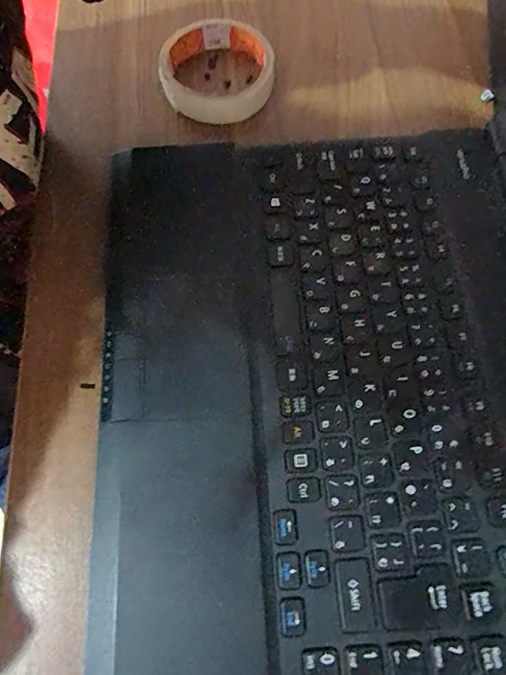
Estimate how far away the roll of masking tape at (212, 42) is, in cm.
34.1
